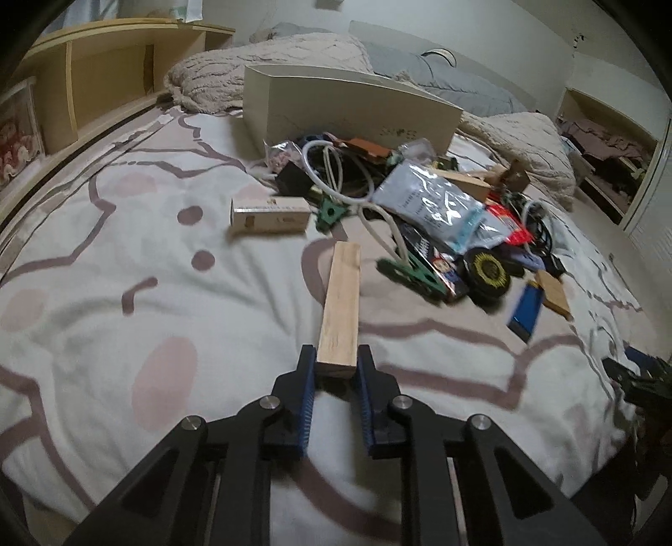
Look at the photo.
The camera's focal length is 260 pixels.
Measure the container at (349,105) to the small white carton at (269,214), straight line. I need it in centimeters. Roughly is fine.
About 20 cm, straight-line.
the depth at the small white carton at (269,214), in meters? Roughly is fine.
I'd say 0.16 m.
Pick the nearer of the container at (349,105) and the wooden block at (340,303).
The wooden block is closer to the camera.
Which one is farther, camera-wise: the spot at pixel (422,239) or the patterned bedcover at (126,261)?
It would be the spot at pixel (422,239).
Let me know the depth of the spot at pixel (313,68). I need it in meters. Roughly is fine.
0.38 m from the camera.
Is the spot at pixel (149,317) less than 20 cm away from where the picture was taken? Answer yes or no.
Yes
